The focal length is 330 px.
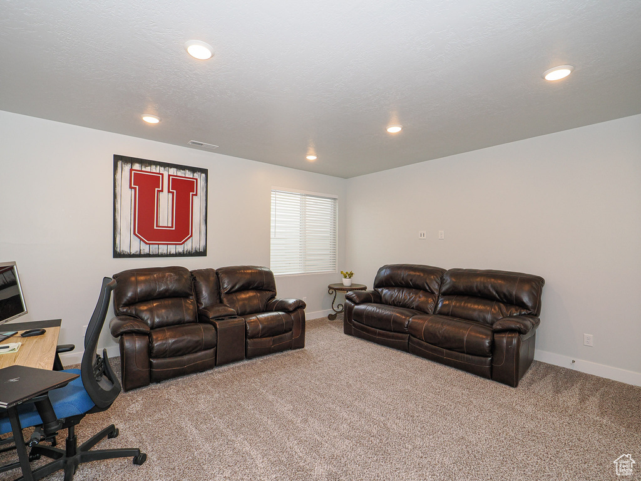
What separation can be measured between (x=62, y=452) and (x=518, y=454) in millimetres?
2788

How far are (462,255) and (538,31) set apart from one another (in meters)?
3.09

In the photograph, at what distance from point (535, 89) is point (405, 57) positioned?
1.24 m

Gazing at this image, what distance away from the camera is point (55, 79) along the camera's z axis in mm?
2520

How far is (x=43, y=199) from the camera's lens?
3.41 metres

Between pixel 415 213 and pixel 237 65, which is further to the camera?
pixel 415 213

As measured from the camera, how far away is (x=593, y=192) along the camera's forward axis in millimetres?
3441

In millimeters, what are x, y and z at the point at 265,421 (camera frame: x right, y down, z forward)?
(-421, 1378, 2488)

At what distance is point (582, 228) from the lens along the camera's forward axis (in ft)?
11.5

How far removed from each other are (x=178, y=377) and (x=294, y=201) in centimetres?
323

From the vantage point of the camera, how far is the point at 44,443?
222cm

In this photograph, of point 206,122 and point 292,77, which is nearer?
point 292,77

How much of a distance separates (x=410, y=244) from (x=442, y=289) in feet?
3.49

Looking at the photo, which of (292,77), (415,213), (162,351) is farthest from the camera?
(415,213)

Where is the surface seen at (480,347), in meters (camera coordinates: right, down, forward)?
(1.61, 1.08, 3.29)

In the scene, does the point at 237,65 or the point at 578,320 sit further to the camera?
the point at 578,320

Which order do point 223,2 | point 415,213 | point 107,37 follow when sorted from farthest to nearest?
point 415,213 > point 107,37 > point 223,2

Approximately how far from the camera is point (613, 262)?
10.9 feet

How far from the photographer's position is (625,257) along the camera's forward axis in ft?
10.7

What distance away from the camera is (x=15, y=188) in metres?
3.26

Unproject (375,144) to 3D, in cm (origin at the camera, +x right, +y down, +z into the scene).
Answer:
(69, -121, 414)

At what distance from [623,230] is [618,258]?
0.28 metres

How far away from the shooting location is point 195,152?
444cm
